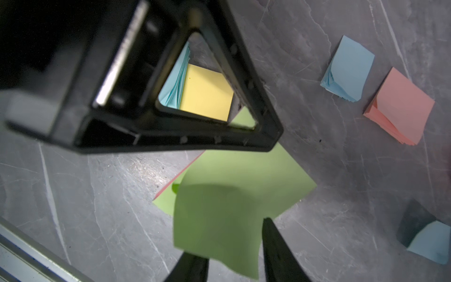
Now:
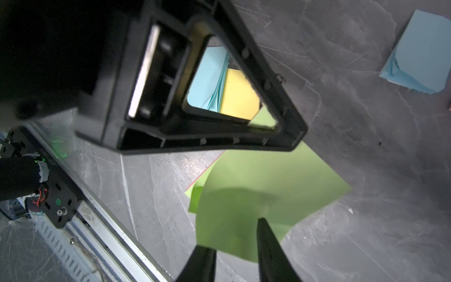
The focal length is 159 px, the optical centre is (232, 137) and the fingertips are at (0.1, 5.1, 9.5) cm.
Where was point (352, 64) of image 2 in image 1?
[301, 73]
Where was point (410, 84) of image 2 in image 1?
[340, 93]
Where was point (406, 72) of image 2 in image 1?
[338, 84]
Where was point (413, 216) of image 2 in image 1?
[342, 197]
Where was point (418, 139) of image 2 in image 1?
[345, 137]
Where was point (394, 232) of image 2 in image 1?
[329, 212]
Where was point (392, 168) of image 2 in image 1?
[328, 161]
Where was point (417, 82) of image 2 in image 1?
[345, 92]
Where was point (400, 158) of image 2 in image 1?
[334, 152]
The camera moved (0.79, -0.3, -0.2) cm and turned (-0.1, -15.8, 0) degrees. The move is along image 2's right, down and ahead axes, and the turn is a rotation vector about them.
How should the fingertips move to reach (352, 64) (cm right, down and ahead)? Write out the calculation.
Same point in image 1: (301, 73)
Lens distortion: small, but non-square pixels can throw off triangulation
Depth ≈ 18.1 cm
Right of the camera ≈ 13.7 cm
Down from the camera ≈ -7.8 cm
From the fingertips = (right, down, depth) - fingertips = (13.7, -7.8, 18.1) - (0.1, 5.1, 9.5) = (13.6, -12.9, 8.6) cm
Between the fingers? no
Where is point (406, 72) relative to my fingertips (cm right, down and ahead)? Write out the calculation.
Same point in image 1: (338, 84)
Lens distortion: small, but non-square pixels can throw off triangulation
Depth ≈ 16.0 cm
Right of the camera ≈ 17.7 cm
Down from the camera ≈ -6.1 cm
From the fingertips = (right, down, depth) - fingertips = (17.7, -6.1, 16.0) - (0.1, 5.1, 9.5) = (17.6, -11.2, 6.5) cm
Between the fingers? no
